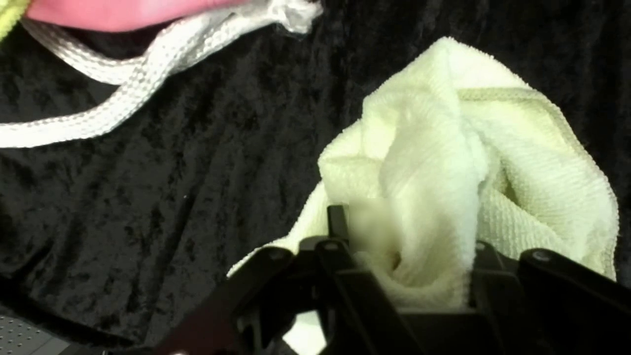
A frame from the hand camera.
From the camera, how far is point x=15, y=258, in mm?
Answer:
225 millimeters
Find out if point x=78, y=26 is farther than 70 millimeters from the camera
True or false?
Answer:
true
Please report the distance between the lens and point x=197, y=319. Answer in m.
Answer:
0.090 meters
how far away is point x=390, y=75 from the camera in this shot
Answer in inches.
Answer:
7.2 inches
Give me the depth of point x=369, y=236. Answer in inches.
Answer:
5.4 inches
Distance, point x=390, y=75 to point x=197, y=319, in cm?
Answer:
14.3 centimeters
